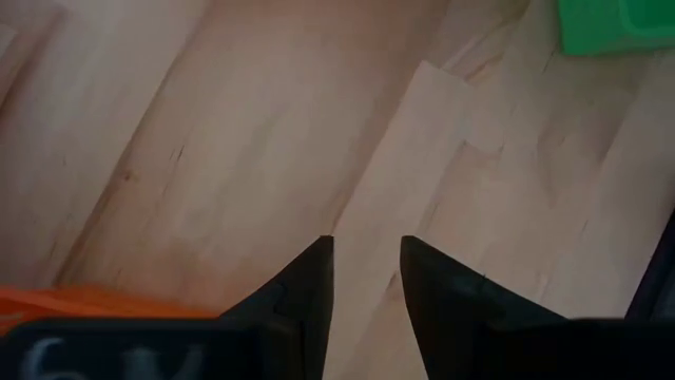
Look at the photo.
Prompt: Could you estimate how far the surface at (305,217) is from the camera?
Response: 21.7 centimeters

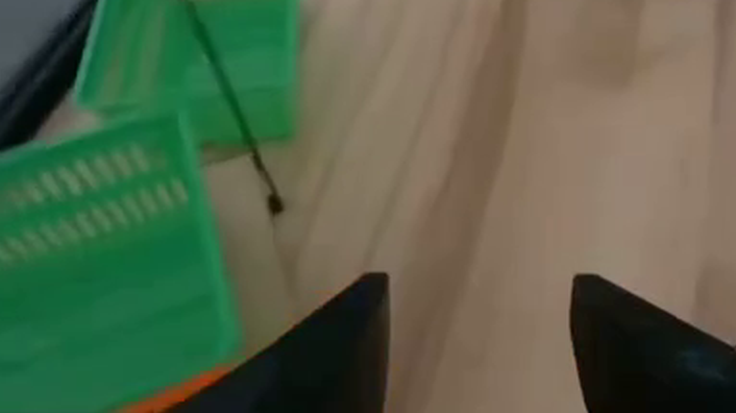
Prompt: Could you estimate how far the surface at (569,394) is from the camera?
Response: 26.9 centimeters

